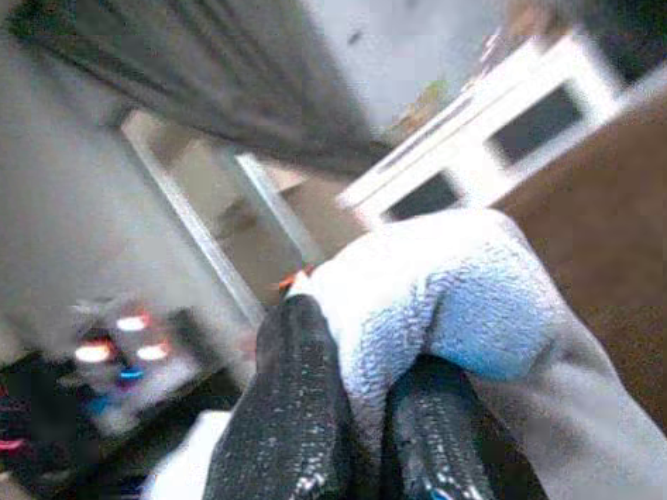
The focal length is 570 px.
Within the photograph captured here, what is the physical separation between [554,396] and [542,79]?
4.442ft

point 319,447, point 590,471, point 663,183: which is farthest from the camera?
point 663,183

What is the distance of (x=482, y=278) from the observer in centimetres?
7.6

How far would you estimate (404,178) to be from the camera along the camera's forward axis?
1535mm

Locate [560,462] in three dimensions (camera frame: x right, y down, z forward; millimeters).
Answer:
(39, 37, 98)

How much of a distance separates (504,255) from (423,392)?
2.2 cm

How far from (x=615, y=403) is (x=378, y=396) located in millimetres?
66

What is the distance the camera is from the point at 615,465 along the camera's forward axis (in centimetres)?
10.2

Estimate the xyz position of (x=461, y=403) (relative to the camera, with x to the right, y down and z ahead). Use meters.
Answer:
(0.016, 0.019, 0.069)

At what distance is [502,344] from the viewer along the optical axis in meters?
0.076

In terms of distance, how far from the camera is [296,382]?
0.219 feet

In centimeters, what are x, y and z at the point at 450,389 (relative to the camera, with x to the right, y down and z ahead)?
(1.5, 1.8, 7.1)

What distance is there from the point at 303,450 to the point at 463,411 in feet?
0.067

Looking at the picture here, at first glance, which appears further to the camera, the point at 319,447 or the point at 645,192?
the point at 645,192

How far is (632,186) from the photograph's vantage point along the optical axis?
0.607m

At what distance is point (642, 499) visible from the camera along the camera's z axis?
100 mm

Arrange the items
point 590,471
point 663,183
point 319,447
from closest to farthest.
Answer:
point 319,447
point 590,471
point 663,183

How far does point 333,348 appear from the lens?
0.075 metres

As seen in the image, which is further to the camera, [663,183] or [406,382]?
[663,183]

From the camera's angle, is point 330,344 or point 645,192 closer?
point 330,344

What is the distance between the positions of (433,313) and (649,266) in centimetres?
58.7

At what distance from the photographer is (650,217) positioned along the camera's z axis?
0.587 metres
